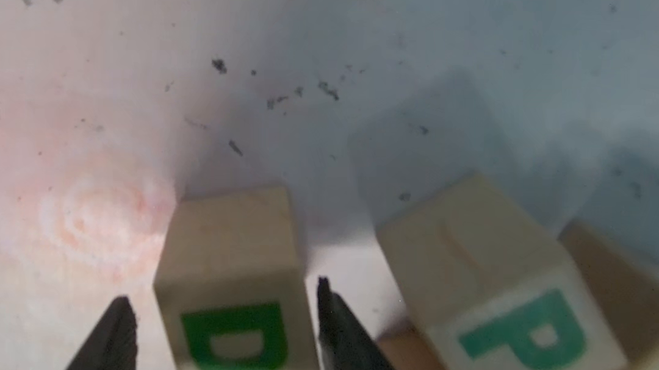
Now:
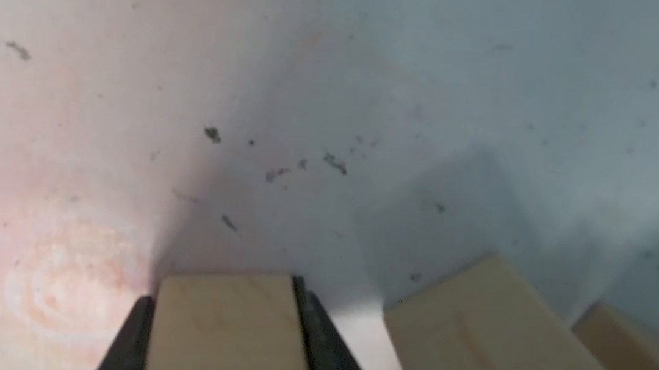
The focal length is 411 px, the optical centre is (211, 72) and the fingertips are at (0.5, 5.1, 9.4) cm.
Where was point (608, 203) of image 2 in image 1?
[577, 123]
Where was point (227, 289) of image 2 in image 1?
[233, 201]
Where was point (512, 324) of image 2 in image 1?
[488, 223]
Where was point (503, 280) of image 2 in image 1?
[483, 192]
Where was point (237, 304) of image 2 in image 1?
[238, 211]
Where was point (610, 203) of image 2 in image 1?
[579, 123]
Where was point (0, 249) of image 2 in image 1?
[35, 176]
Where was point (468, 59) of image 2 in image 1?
out of view
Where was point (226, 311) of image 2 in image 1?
[229, 217]
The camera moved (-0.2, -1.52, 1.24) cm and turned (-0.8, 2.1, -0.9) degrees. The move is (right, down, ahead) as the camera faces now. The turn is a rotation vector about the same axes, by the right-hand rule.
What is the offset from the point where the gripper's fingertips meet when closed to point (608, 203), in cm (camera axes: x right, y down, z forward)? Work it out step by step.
Same point in image 1: (577, 123)
Lens distortion: small
Without the rotation = (577, 123) rotated by (0.8, -2.1, 0.9) degrees = (549, 121)
Parallax in y = 121 - 203 = -82 px
Pixels from centre = 121 - 72 = 49 px
Depth = (focal length * move down - pixels from centre * move ahead) / parallax = (411 * (-1.52) - 49 * 1.24) / (-82) = (-624.72 - 60.76) / (-82) = -685.48 / (-82) = 8.4 cm
Right of the camera: about 8.1 cm
Down from the camera: about 2.5 cm
From the fingertips = (right, down, depth) - fingertips = (8.1, 2.5, 8.4) - (0.5, 5.1, 9.4) = (7.6, -2.6, -1.0) cm
Between the fingers? no
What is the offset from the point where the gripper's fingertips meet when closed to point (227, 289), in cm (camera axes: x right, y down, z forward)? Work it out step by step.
Same point in image 1: (233, 201)
Lens distortion: small
Without the rotation = (233, 201) rotated by (0.8, -2.1, 0.9) degrees = (216, 195)
Parallax in y = 195 - 289 = -94 px
Pixels from centre = 195 - 72 = 123 px
Depth = (focal length * move down - pixels from centre * move ahead) / parallax = (411 * (-1.52) - 123 * 1.24) / (-94) = (-624.72 - 152.52) / (-94) = -777.24 / (-94) = 8.3 cm
Right of the camera: about 0.3 cm
Down from the camera: about 4.1 cm
From the fingertips = (right, down, depth) - fingertips = (0.3, 4.1, 8.3) - (0.5, 5.1, 9.4) = (-0.2, -1.0, -1.1) cm
Between the fingers? maybe
